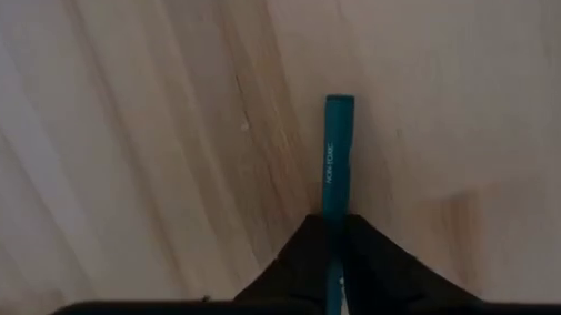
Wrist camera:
**Along the viewing direction, how far away is the slim teal pen at pixel (338, 148)?
1) 9.6cm
2) 2.6cm
3) 18.2cm
4) 5.0cm**
1

**Along the viewing direction, how far away is point (399, 23)?
1) 4.4cm
2) 9.3cm**
2

**Along the viewing direction, how far away is point (510, 133)?
1) 5.7cm
2) 9.6cm
3) 16.3cm**
2

**Along the viewing direction, how far away is point (61, 111)?
1) 10.2cm
2) 14.3cm
3) 28.3cm
4) 20.1cm**
1

